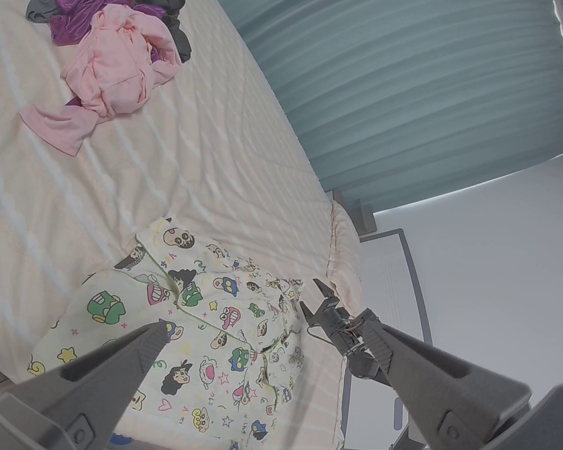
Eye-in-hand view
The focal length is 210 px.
[INFO] viewer distance to the spot at pixel <264, 365> (centimeters): 45
[INFO] the spot at pixel <412, 83> depth estimate (centimeters): 115
[INFO] depth to the spot at pixel <297, 358> (centimeters): 59
[INFO] the spot at pixel <181, 350> or the spot at pixel <237, 192> farther away: spot at pixel <237, 192>
[INFO] the spot at pixel <429, 209> depth (centimeters): 160
